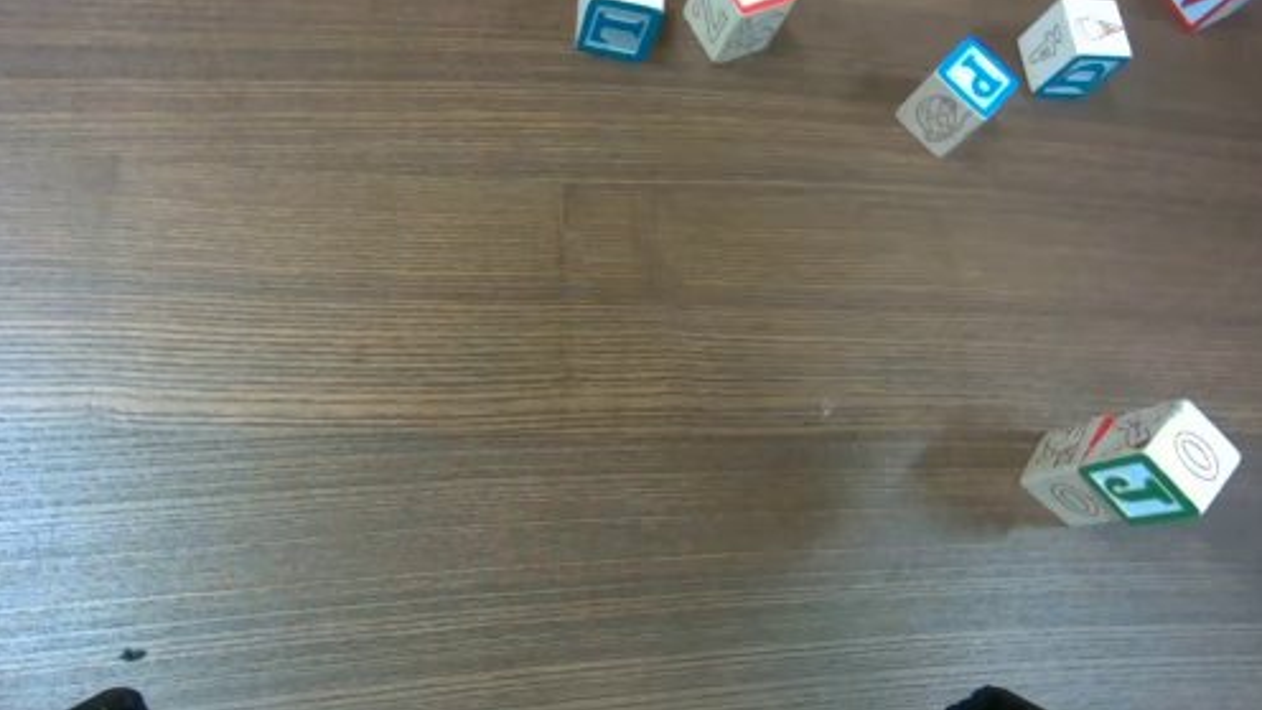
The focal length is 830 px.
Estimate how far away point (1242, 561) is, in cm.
34.7
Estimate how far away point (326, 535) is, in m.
0.279
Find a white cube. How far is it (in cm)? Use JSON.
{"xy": [754, 16], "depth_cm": 33.3}
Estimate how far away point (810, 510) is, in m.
0.314
